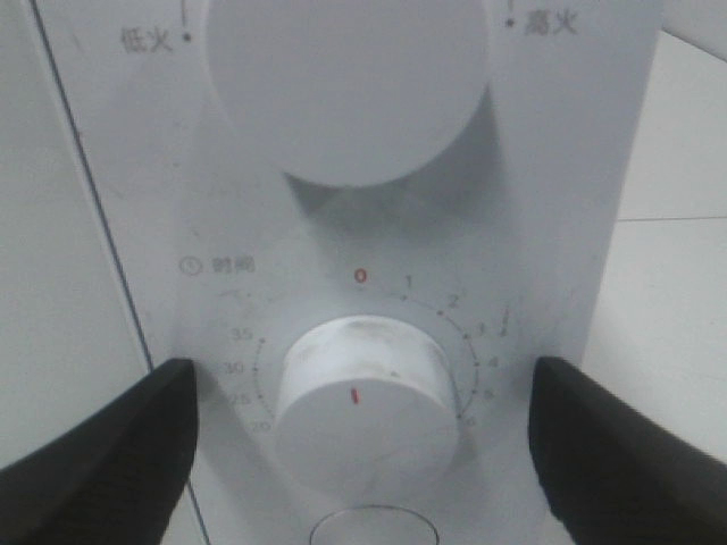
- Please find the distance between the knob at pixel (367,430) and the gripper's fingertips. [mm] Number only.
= 13
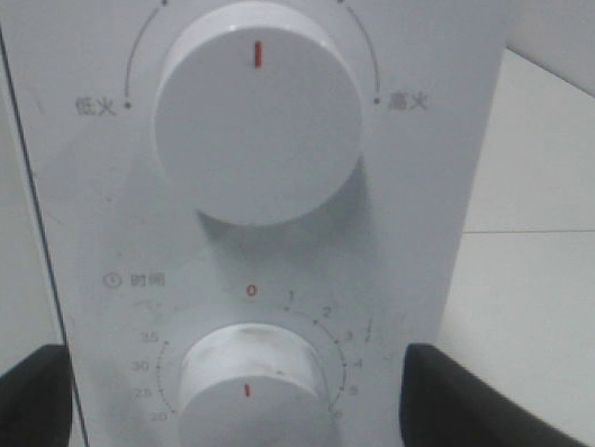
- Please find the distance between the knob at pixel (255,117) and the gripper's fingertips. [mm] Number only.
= 58
